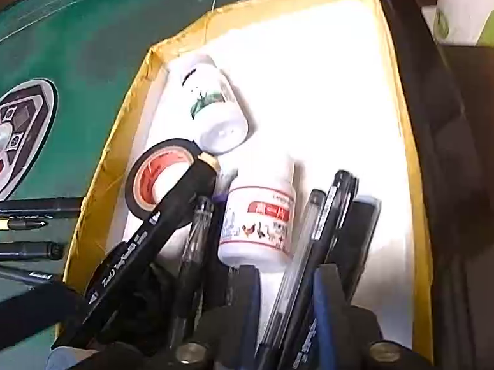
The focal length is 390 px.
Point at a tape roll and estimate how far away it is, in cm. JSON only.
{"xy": [157, 171], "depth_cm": 25.1}
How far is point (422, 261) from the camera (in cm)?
14.0
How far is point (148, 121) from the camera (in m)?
0.28
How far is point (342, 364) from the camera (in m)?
0.07
